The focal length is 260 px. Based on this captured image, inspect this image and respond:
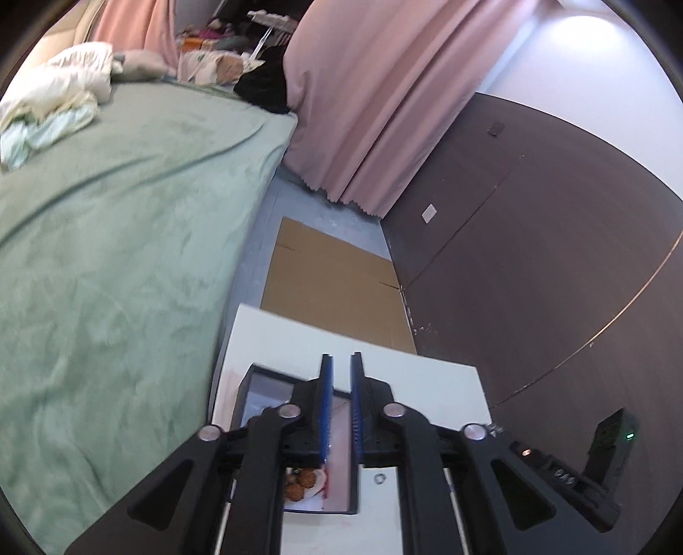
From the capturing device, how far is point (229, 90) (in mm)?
956

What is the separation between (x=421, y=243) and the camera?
4.368 feet

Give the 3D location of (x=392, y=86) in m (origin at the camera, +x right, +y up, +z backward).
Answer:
(0.280, 1.115, -1.076)

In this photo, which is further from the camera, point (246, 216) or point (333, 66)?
point (333, 66)

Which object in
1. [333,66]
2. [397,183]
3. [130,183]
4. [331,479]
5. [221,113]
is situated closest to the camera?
[331,479]

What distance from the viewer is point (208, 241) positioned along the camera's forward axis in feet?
1.13

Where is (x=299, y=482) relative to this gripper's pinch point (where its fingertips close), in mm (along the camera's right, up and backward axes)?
(-36, -130, -52)

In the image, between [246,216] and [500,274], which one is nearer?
[246,216]

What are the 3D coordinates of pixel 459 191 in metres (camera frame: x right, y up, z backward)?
(0.590, 0.508, -1.151)

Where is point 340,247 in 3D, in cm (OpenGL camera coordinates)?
(-0.4, 23.9, -137.8)

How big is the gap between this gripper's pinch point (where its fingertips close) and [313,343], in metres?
0.20

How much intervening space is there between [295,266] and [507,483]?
110.3 cm

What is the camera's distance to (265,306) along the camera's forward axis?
89.0 cm

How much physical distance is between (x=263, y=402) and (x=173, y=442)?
10.1 centimetres

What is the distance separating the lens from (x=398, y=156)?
139.9 cm

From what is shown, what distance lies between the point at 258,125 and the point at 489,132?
110.5 centimetres

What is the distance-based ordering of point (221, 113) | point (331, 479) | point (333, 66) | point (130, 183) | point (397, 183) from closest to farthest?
point (331, 479) → point (130, 183) → point (221, 113) → point (333, 66) → point (397, 183)

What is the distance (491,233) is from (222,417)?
107.2 cm

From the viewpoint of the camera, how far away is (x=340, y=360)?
327 millimetres

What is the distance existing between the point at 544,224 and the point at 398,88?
40.23 inches

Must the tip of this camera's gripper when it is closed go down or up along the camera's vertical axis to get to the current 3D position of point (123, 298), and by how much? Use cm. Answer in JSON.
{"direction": "up", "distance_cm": 2.8}

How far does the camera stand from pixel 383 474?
245 mm

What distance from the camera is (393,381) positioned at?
13.72 inches

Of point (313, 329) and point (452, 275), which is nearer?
point (313, 329)

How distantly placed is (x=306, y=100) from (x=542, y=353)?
5.029 ft

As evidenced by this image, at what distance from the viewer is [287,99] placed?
3.409 ft

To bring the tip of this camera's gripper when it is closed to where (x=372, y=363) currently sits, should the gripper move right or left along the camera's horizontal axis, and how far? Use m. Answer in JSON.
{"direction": "right", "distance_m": 0.043}
